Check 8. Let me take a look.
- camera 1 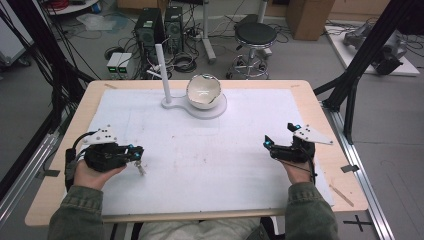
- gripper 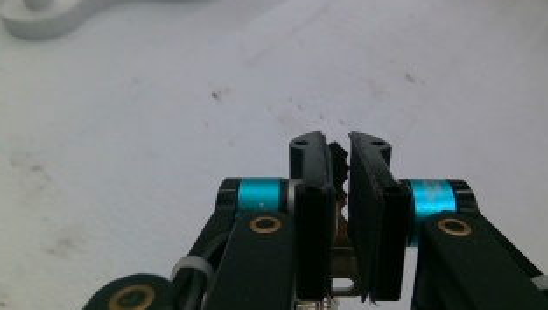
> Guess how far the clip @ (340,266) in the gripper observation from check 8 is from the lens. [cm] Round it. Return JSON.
{"result_cm": 9}
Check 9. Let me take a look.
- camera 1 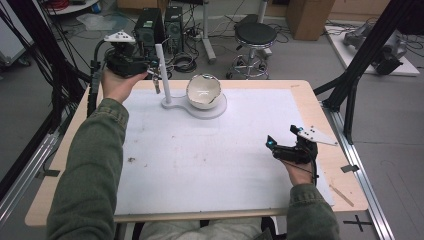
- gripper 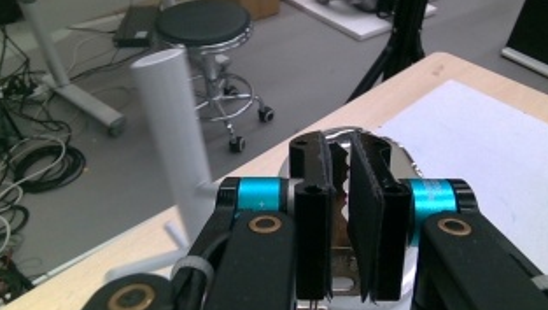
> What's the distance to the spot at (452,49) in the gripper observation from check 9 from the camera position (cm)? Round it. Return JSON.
{"result_cm": 197}
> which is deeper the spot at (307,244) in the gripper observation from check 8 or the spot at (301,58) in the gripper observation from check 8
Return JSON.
{"result": "spot at (301,58) in the gripper observation from check 8"}
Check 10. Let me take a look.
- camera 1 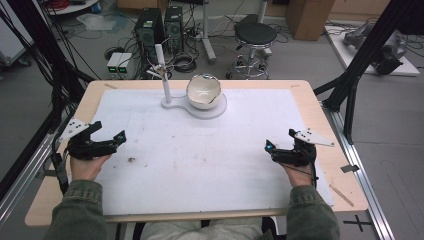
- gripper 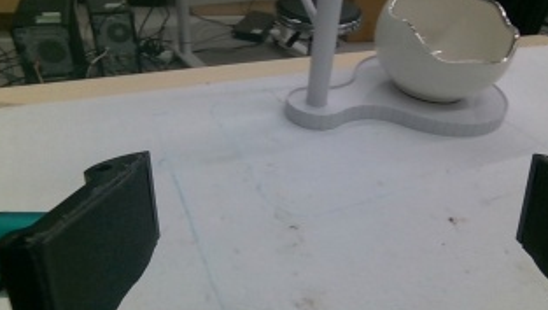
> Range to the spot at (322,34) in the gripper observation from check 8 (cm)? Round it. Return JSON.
{"result_cm": 31}
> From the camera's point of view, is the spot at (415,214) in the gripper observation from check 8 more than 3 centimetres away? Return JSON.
{"result": true}
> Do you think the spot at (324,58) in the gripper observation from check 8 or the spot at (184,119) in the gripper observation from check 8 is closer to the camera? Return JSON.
{"result": "spot at (184,119) in the gripper observation from check 8"}
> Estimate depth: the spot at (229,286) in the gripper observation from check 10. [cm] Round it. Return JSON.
{"result_cm": 21}
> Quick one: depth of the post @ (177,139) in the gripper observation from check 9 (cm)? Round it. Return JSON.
{"result_cm": 16}
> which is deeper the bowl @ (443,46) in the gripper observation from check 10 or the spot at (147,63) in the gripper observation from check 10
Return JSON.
{"result": "spot at (147,63) in the gripper observation from check 10"}
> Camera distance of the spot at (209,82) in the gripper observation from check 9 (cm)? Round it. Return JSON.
{"result_cm": 144}
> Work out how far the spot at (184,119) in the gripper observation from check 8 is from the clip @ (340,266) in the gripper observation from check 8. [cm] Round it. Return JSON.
{"result_cm": 18}
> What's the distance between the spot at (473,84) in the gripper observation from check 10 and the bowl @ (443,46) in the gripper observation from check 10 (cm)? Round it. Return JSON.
{"result_cm": 9}
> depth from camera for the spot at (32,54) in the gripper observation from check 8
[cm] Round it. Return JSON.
{"result_cm": 28}
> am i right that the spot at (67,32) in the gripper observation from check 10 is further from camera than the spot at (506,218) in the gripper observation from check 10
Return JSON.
{"result": true}
